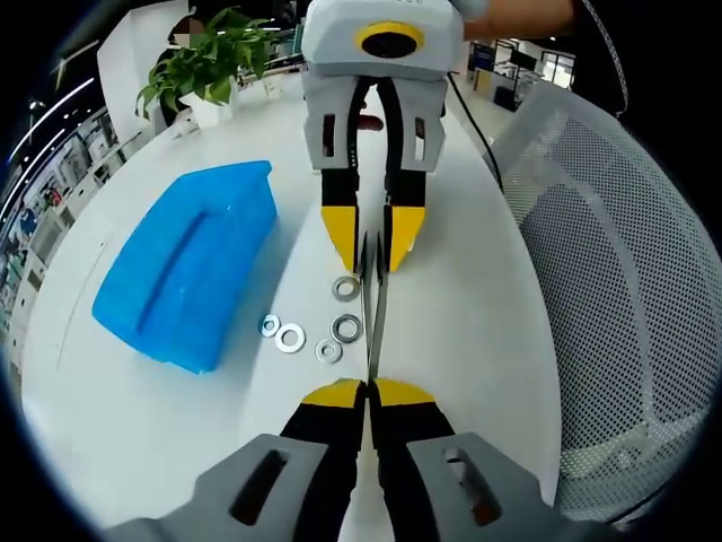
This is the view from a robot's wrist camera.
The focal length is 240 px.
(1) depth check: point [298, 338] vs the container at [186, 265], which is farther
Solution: container at [186, 265]
